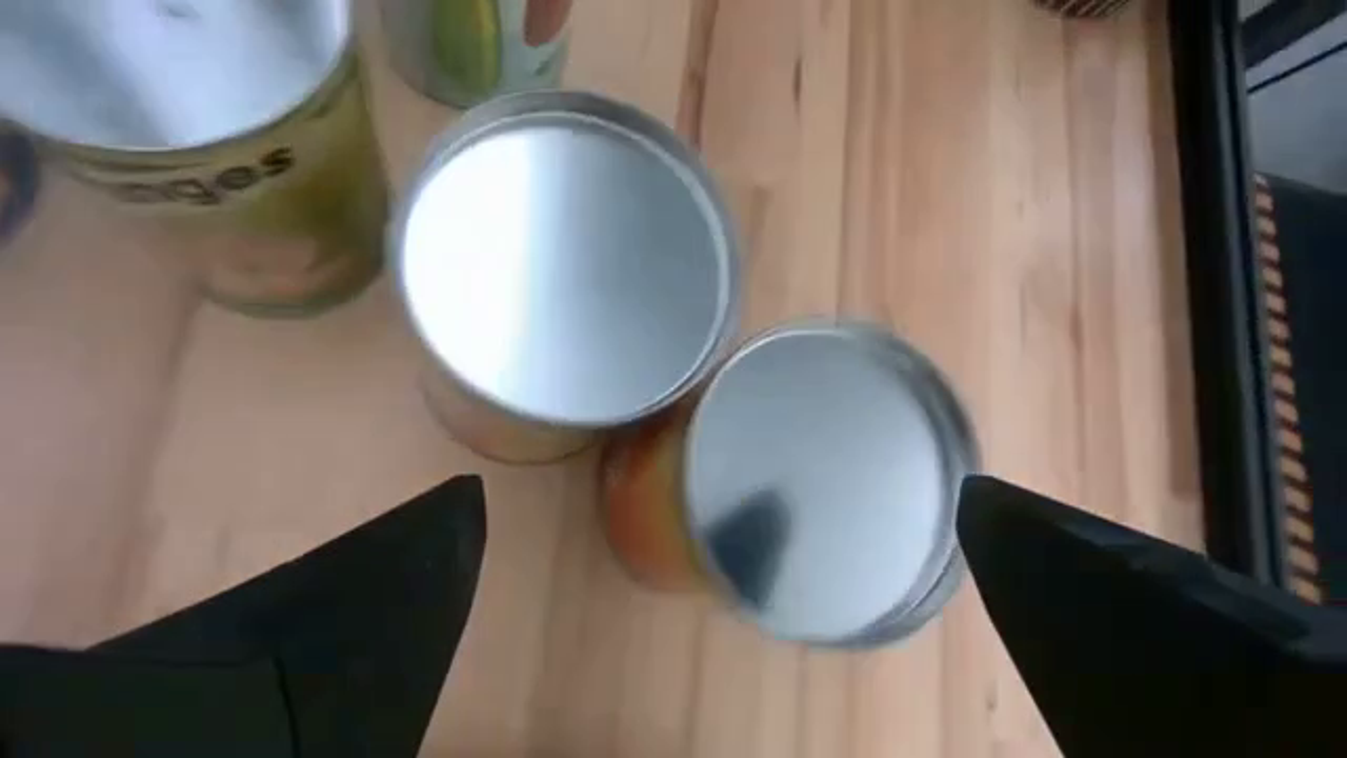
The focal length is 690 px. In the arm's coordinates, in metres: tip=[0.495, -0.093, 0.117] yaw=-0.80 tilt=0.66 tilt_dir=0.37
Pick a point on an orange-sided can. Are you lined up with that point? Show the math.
Orange-sided can: pixel (813, 504)
Going straight down, the gripper lands at: (685, 510)
Gap right in the picture ≈ 0.028 m
Gap up in the picture ≈ 0.002 m
Picture right, in the arm's axes = (cos(yaw), sin(yaw)) = (cos(-0.80), sin(-0.80)) = (0.697, -0.717)
Picture up, in the arm's axes = (-sin(yaw), cos(yaw)) = (0.717, 0.697)
Move = gap right × picture right + gap up × picture up = 0.028 × (0.697, -0.717) + 0.002 × (0.717, 0.697) = (0.021, -0.019) m
New position = tip + move = (0.495, -0.093) + (0.021, -0.019) = (0.516, -0.112) m
Distance to move = √(0.021² + (-0.019)²) = 0.028 m
Lined up (within 0.02 m)? 0.028 ≥ 0.02, so no
